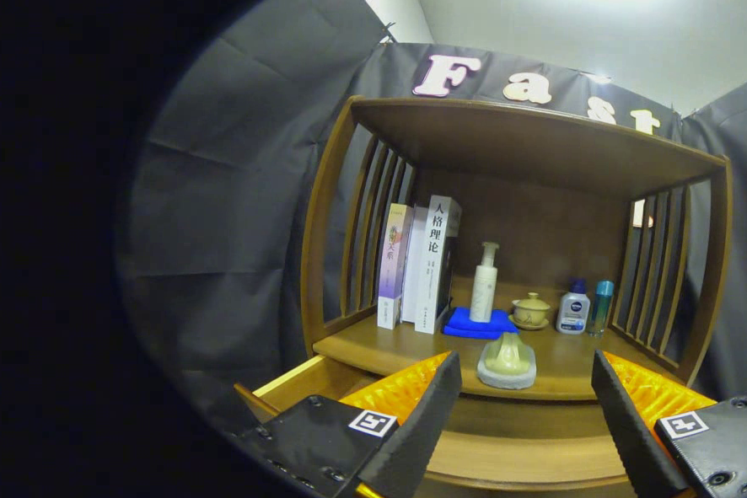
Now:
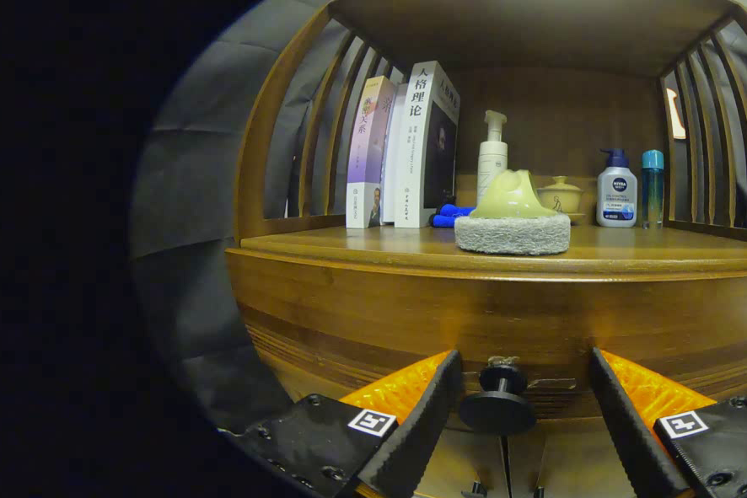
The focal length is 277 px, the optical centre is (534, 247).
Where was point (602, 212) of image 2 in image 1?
[560, 324]
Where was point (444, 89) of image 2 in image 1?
[453, 216]
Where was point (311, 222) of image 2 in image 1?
[351, 319]
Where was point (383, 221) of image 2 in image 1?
[403, 320]
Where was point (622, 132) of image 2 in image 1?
[589, 246]
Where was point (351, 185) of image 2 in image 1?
[382, 298]
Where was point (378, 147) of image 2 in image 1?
[402, 269]
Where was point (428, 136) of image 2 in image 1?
[441, 266]
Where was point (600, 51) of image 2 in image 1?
[585, 181]
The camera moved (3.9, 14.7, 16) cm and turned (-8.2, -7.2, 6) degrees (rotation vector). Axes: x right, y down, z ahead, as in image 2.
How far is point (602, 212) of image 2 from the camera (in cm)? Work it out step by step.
Match in image 1: (560, 324)
Lens distortion: too large to triangulate
Depth by eye: about 40.5 cm
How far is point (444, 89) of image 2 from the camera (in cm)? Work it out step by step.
Match in image 1: (453, 216)
Lens distortion: too large to triangulate
Depth by eye: about 33.7 cm
